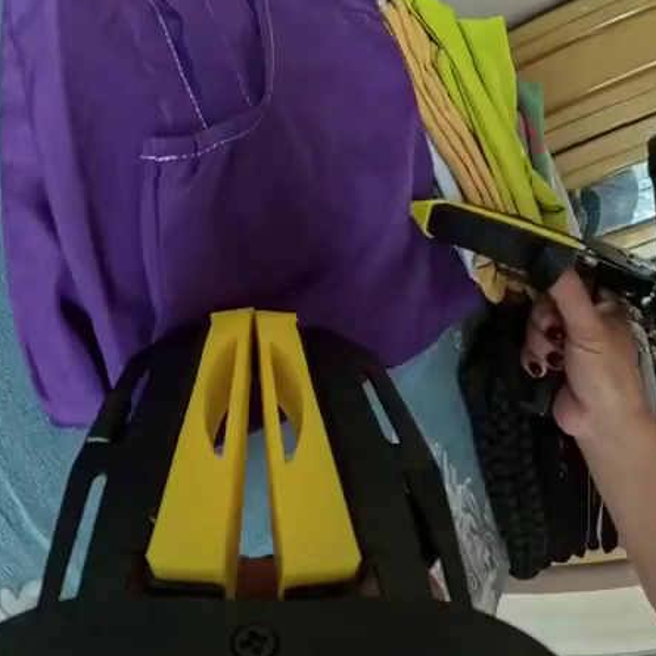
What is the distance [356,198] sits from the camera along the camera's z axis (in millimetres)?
242

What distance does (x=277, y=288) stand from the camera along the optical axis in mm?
185

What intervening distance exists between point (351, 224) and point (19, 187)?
0.173 metres

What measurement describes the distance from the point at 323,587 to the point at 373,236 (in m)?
0.213

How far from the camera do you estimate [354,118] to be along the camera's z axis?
257mm

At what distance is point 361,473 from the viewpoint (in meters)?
0.079

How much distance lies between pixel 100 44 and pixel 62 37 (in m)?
0.018

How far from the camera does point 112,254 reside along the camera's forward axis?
0.463ft

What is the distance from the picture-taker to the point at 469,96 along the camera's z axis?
1.320 ft

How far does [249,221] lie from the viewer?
0.572 feet

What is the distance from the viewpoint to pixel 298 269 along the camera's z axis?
0.198 metres

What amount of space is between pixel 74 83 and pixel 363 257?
0.569ft

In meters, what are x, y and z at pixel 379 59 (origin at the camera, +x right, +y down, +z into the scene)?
(0.049, -0.218, 0.301)

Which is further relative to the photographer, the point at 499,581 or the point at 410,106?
the point at 499,581

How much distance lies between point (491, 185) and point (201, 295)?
37.4 centimetres

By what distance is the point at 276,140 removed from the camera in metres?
0.196

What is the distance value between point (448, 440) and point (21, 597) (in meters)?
0.517

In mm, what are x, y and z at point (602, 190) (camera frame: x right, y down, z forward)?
(924, -444, 1189)

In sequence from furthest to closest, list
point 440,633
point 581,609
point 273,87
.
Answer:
point 581,609 > point 273,87 > point 440,633

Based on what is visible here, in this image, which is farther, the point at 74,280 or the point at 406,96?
the point at 406,96

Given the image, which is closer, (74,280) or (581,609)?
(74,280)

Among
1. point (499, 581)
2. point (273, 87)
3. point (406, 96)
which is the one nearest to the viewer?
point (273, 87)

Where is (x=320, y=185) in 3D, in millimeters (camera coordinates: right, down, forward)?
(-3, -77, 218)
